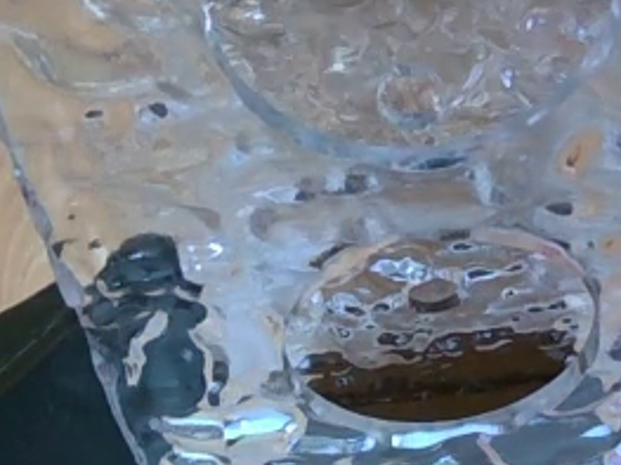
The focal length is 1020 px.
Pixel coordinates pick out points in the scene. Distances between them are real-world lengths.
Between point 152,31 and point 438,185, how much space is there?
0.089 ft

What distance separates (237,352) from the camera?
0.10 m

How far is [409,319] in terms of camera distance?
0.10 m

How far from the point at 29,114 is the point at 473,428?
56 millimetres

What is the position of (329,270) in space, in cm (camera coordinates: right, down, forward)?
(0.2, 0.3, 9.5)

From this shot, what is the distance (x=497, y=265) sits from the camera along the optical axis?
94mm

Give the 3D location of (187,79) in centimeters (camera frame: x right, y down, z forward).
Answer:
(-0.9, -1.2, 7.9)

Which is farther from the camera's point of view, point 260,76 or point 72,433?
point 72,433

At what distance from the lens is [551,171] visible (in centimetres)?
8.5

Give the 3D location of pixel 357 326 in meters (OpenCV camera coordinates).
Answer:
(0.005, 0.009, 0.100)

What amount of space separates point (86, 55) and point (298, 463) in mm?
55

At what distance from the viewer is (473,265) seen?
9.4 cm

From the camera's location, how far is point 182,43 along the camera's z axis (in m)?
0.08

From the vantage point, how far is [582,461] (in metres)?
0.11

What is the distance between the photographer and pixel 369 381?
0.10 m

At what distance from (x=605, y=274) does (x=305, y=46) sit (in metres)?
0.04

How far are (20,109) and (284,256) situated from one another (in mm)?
26

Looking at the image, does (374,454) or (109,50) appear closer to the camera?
(109,50)

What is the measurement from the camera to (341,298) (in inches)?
3.84
